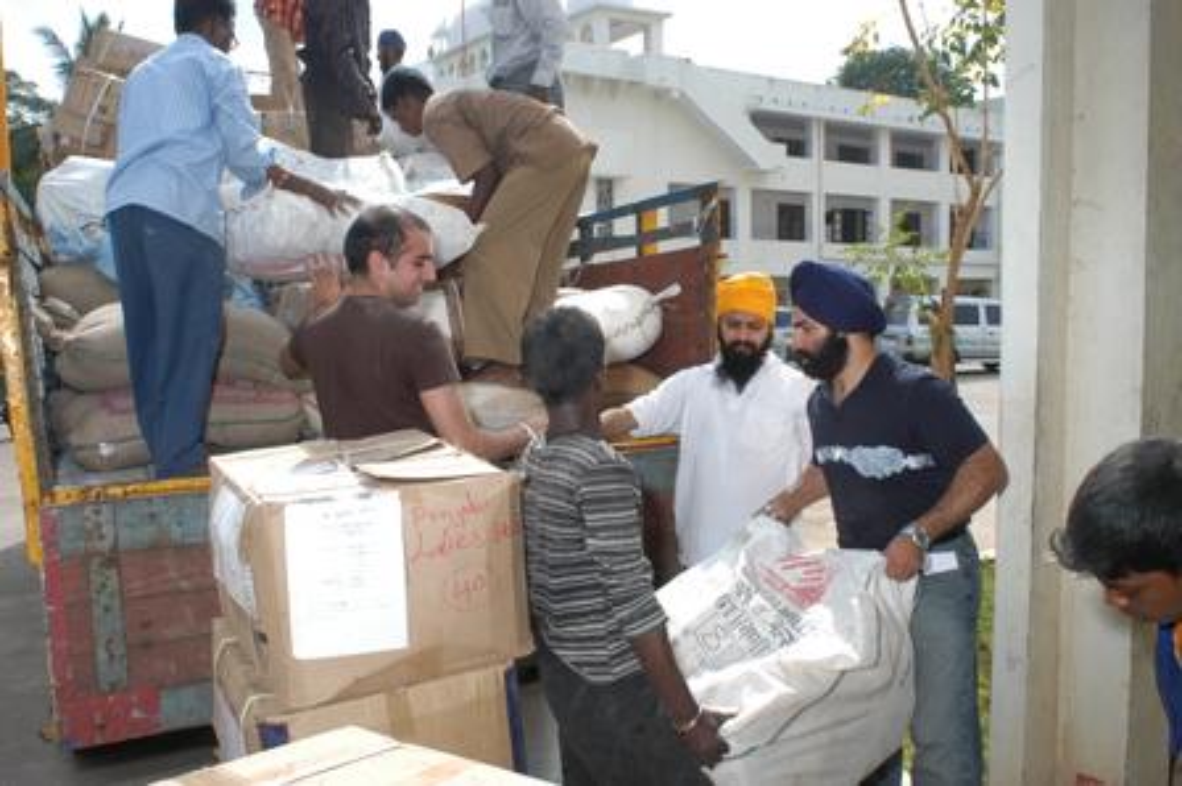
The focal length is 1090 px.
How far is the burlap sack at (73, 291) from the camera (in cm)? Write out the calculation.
Opposite edges: (48, 266), (116, 301)
True size ≈ 30.6 cm
Size in pixels = √((116 − 48)² + (301 − 266)²) = 76 px
Distance from the camera = focal length × true size / size in pixels = 1090 × 30.6 / 76 = 438.9 cm
